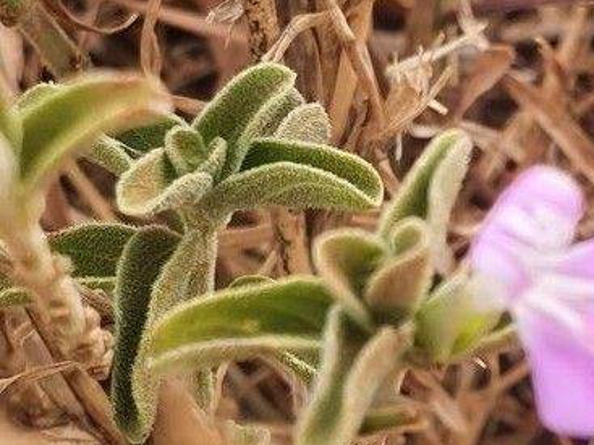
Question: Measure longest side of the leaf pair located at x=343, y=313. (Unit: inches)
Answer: 1.2 in.

